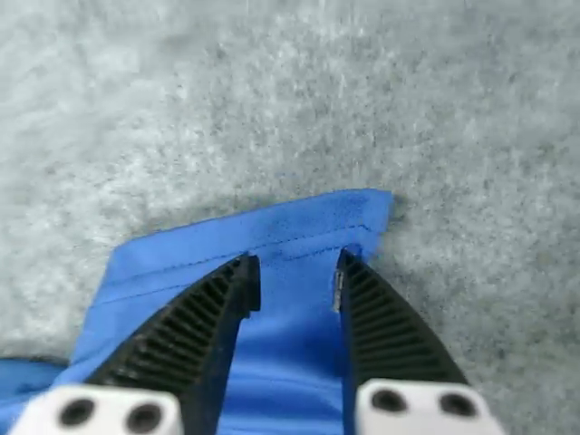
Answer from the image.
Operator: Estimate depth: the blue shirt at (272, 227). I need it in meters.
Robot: ~0.133 meters
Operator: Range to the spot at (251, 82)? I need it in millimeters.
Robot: ~126 millimeters
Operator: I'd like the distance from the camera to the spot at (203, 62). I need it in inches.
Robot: ~5.0 inches
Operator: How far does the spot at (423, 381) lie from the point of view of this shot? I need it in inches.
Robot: ~3.2 inches
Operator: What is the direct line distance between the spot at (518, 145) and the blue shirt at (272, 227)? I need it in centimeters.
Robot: ~8.0 centimeters
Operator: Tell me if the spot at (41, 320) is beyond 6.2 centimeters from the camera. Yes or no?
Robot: yes
